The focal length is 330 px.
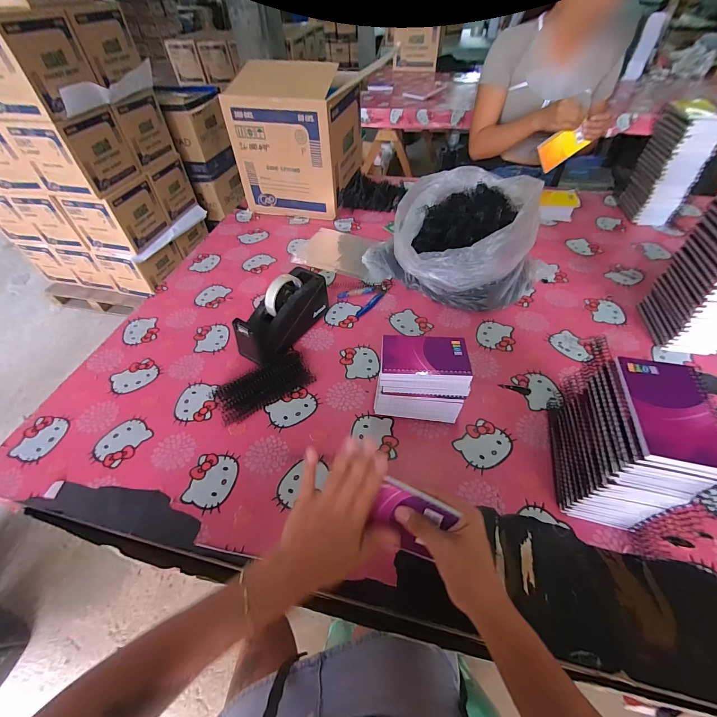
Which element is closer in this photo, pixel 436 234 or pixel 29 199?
pixel 436 234

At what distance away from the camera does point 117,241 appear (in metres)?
1.80

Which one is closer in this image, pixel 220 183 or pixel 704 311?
pixel 704 311

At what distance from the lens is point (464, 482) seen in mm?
486

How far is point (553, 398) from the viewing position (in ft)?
1.84

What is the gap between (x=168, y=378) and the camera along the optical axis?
63.3 cm

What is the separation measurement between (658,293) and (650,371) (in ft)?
1.34

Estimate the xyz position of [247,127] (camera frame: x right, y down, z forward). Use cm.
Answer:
(-29.5, -61.6, 88.7)

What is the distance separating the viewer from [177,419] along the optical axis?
57.2cm

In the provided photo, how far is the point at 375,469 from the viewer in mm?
353

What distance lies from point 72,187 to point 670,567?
97.64 inches

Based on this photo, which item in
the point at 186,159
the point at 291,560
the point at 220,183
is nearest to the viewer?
the point at 291,560

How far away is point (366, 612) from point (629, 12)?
5.066 ft

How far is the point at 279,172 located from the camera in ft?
3.14

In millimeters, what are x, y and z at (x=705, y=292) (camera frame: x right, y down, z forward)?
(575, -110, 551)

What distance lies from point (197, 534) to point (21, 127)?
2082 millimetres

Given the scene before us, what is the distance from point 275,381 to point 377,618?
1.240 feet

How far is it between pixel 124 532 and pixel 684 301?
0.98 m

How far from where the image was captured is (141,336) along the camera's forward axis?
71.2cm

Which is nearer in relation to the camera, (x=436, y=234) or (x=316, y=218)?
(x=436, y=234)

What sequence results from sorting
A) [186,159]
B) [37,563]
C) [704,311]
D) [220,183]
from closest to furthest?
[704,311] → [37,563] → [186,159] → [220,183]

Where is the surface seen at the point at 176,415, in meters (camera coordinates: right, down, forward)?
(-0.315, 0.099, 0.576)

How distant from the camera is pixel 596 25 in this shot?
36.66 inches
